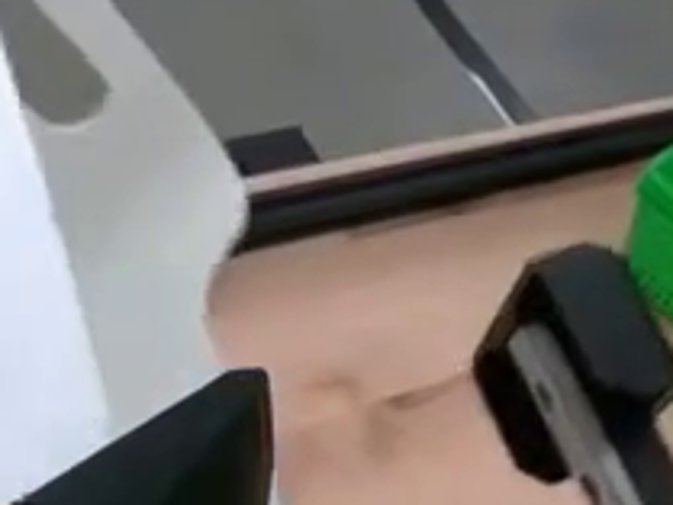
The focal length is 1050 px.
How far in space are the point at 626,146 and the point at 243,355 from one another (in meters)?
0.28

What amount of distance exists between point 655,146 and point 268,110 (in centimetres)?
127.1

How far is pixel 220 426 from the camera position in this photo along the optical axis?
92 millimetres

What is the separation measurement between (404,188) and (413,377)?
0.11 m

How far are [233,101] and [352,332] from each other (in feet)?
4.57

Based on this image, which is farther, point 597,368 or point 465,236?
point 465,236

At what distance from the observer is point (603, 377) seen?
0.20 m

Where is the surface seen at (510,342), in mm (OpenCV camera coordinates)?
(39, 20, 230)

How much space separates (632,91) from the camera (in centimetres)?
213.7

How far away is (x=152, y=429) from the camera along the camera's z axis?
9.2 cm

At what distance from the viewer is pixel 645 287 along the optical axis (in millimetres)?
537

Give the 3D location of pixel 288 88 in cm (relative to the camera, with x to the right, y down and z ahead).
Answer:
(-8.3, -29.6, 188.8)

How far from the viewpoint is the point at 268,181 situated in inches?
20.30

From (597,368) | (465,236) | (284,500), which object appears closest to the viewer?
(597,368)

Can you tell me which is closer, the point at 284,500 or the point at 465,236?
the point at 284,500

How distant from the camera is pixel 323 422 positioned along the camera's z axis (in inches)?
17.68

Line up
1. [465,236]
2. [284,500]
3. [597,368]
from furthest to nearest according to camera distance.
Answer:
[465,236]
[284,500]
[597,368]

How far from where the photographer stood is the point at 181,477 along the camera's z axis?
8.1cm

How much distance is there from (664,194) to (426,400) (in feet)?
0.51

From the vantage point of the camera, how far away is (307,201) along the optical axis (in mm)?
514

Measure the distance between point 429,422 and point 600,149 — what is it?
8.80 inches

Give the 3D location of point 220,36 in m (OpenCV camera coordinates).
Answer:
(-0.210, -0.398, 1.937)
